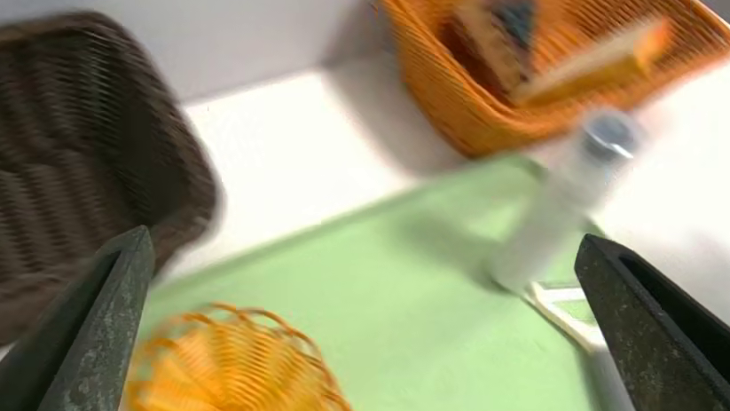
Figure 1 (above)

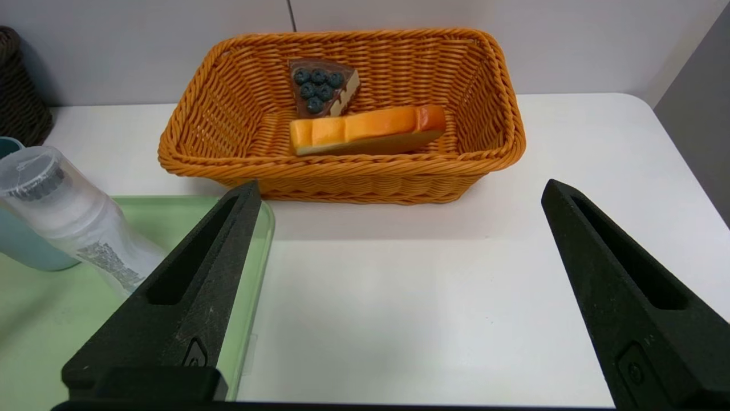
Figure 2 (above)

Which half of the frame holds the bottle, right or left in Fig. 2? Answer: left
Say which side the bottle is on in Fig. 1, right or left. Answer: right
